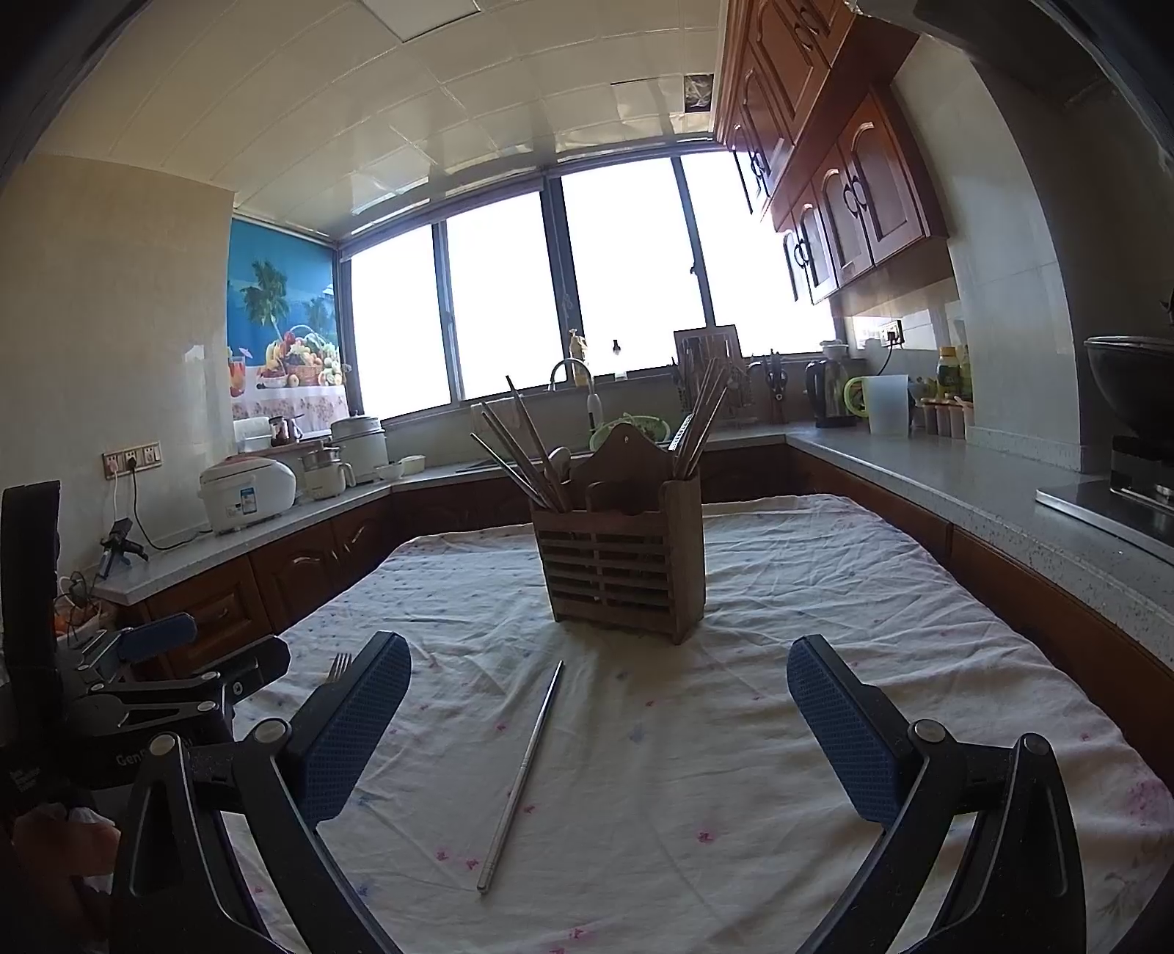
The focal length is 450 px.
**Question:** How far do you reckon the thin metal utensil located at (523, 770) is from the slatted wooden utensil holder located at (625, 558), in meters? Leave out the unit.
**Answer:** 0.197

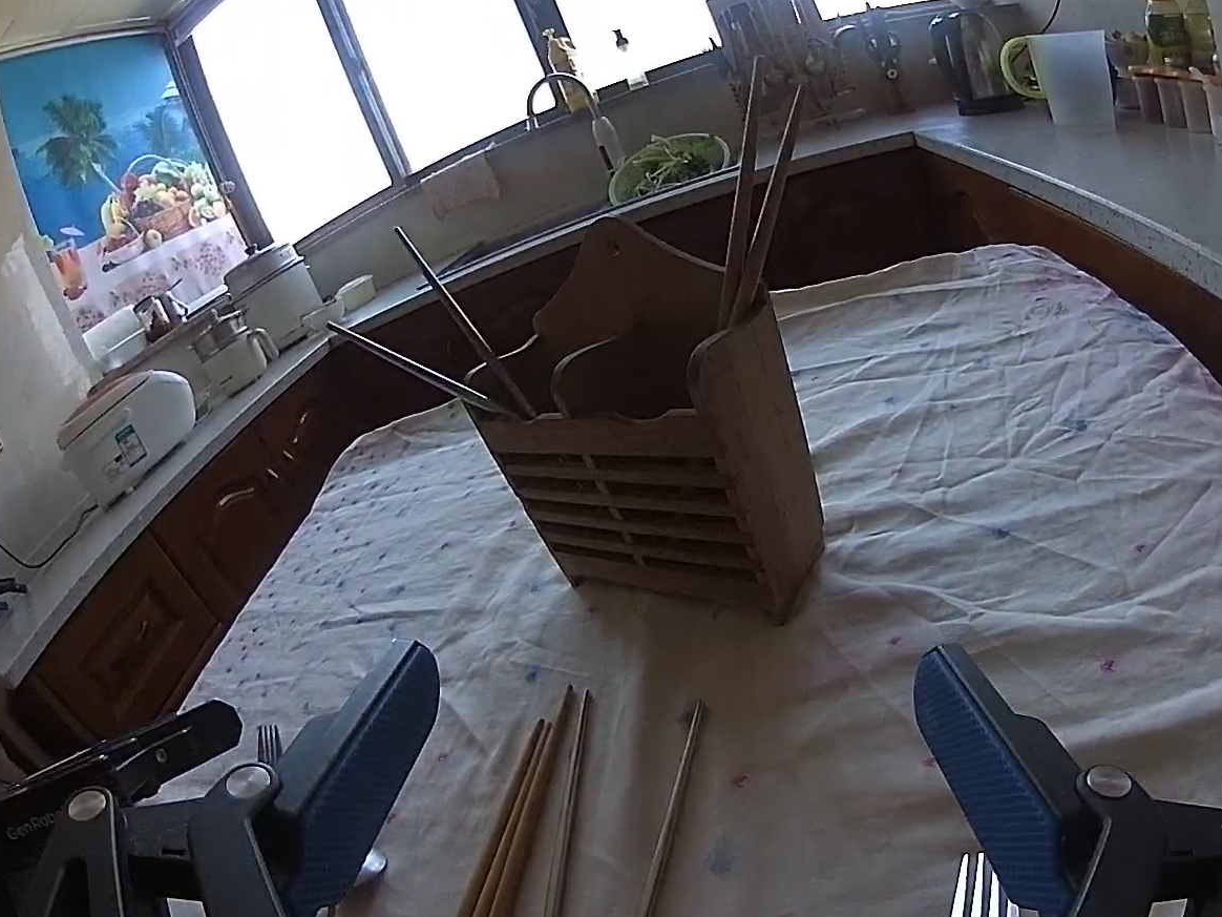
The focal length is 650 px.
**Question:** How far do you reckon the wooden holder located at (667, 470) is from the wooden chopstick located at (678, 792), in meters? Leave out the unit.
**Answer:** 0.134

